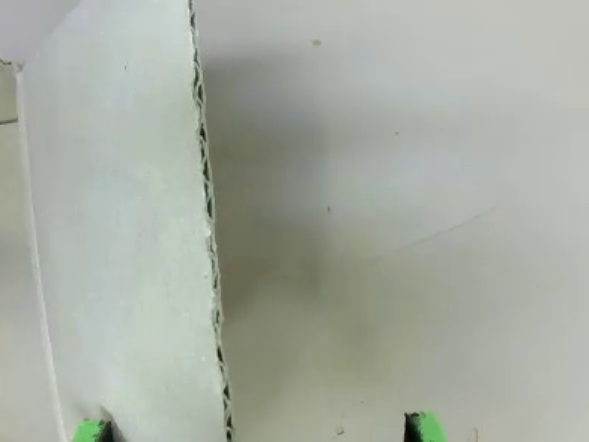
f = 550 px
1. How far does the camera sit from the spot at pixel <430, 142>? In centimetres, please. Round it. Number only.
26
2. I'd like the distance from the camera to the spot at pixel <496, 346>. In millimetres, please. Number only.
259
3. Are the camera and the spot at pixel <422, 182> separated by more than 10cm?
Yes.
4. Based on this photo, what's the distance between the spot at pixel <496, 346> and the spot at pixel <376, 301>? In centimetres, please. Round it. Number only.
7
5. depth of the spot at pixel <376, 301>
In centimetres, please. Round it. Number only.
27
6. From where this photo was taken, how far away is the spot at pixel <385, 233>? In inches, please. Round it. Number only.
10
